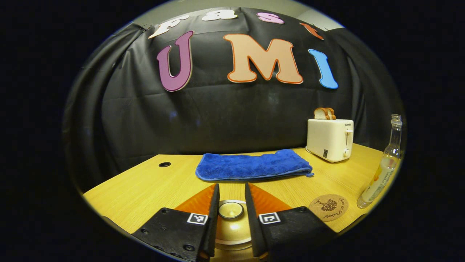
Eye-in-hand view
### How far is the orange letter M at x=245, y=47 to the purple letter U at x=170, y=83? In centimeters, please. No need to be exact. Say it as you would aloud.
thirty-six centimetres

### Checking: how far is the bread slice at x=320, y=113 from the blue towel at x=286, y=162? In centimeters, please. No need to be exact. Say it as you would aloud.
twenty-six centimetres

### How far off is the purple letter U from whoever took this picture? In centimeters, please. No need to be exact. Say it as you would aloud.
forty-two centimetres

